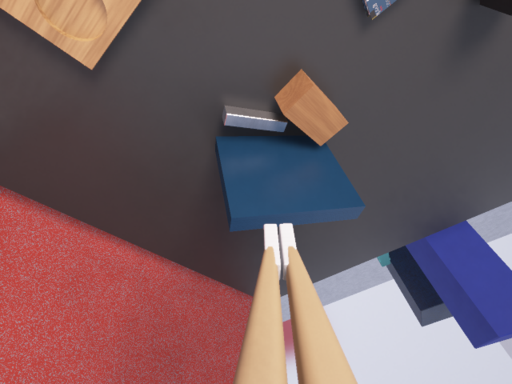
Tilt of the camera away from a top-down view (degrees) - 50 degrees
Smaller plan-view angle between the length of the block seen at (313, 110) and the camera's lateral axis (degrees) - 44 degrees
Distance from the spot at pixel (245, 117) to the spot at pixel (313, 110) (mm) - 84mm
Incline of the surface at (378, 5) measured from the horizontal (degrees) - 0 degrees
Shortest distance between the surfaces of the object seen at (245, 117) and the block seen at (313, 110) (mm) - 8mm
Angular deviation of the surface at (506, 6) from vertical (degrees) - 0 degrees
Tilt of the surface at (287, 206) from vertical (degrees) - 0 degrees
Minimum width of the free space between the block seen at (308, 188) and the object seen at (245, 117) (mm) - 20mm
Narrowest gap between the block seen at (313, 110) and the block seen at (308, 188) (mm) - 12mm
